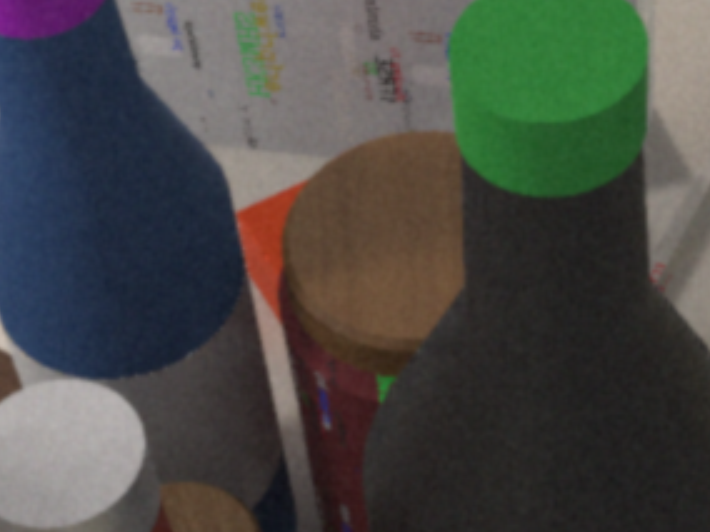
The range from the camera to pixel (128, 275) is 0.54 meters.
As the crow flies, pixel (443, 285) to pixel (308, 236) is 0.04 meters.
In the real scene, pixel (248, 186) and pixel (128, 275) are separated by 0.21 meters, point to point.
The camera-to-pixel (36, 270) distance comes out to 0.54 meters.
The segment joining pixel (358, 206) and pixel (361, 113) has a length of 0.16 meters.
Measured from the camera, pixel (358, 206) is 0.57 meters away.
